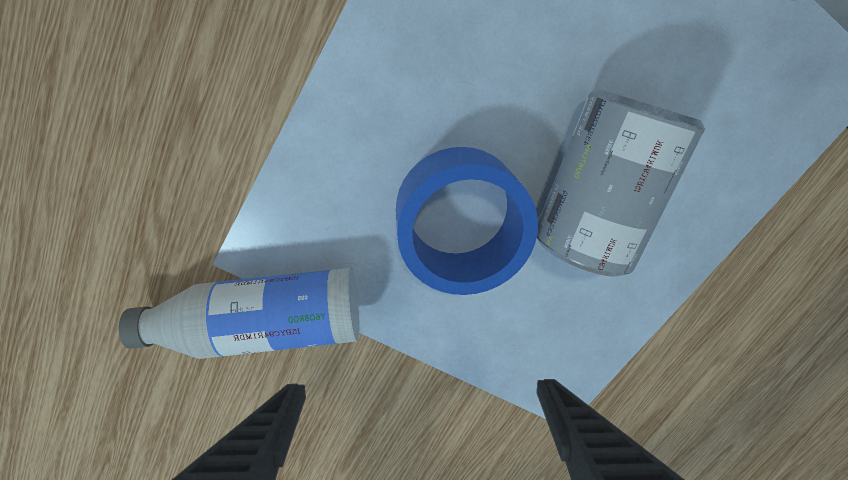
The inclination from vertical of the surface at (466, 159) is 0 deg.
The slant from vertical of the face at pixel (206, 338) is 86 deg.
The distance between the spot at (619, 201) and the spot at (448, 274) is 12.5 cm.
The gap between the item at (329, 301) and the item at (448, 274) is 4.4 cm.
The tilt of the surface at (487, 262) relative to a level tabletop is 90 deg.
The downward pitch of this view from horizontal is 66 deg.
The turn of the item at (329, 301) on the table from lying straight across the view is 5 deg.
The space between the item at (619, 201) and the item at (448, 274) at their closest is 0.4 cm.
